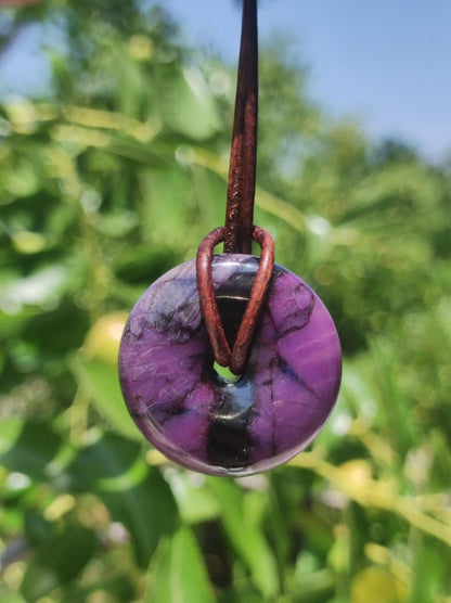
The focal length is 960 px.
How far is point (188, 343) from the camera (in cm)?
17.4
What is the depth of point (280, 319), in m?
0.175
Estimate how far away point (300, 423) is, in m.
0.175
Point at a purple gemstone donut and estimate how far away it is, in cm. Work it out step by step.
Pixel: (213, 399)
Edge pixels: (119, 362), (338, 377)
Span in the image = sqrt((338 - 119)**2 + (377 - 362)**2) = 220 px
Real span ~ 4.0 cm
Depth = focal length * real span / span in the image = 960 * 4.0 / 220 = 17.5 cm
